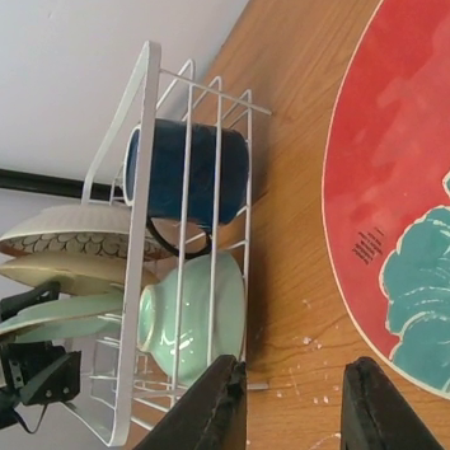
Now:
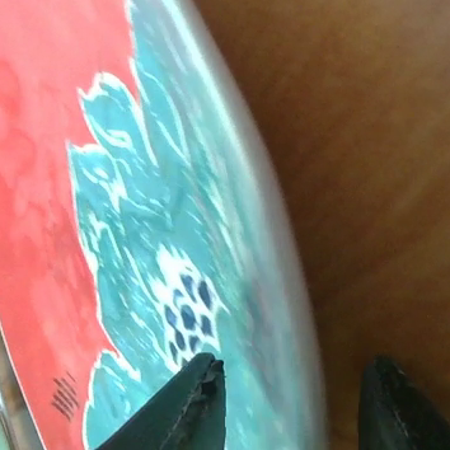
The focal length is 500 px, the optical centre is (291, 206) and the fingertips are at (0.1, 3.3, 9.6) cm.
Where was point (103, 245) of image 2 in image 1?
out of view
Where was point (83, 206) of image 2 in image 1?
out of view
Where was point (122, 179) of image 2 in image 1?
out of view
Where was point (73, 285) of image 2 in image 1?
[421, 159]
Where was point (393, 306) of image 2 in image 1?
out of view
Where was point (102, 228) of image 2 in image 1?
out of view
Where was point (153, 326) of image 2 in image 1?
out of view
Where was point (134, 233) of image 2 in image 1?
out of view
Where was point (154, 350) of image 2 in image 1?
out of view
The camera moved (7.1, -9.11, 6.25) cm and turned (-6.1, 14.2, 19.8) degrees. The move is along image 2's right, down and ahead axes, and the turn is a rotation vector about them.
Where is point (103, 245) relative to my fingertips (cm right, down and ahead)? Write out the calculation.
Match in image 1: out of view, so can't triangulate
Depth ≈ 16.0 cm
Right of the camera = (x − centre x) × depth ÷ focal length = (103 − 291) × 16.0 ÷ 500 = -6.0 cm
Down from the camera = (y − centre y) × depth ÷ focal length = (245 − 206) × 16.0 ÷ 500 = 1.2 cm
Offset = (right, down, depth) − fingertips = (-6.0, 1.2, 16.0) − (0.1, 3.3, 9.6) = (-6.1, -2.1, 6.4) cm
Would the fingertips close on that exact spot? no
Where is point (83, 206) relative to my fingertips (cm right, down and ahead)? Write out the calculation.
Match in image 1: out of view, so can't triangulate
Depth ≈ 16.7 cm
Right of the camera = (x − centre x) × depth ÷ focal length = (83 − 291) × 16.7 ÷ 500 = -6.9 cm
Down from the camera = (y − centre y) × depth ÷ focal length = (206 − 206) × 16.7 ÷ 500 = 0.0 cm
Offset = (right, down, depth) − fingertips = (-6.9, 0.0, 16.7) − (0.1, 3.3, 9.6) = (-7.0, -3.3, 7.1) cm
Would the fingertips close on that exact spot? no
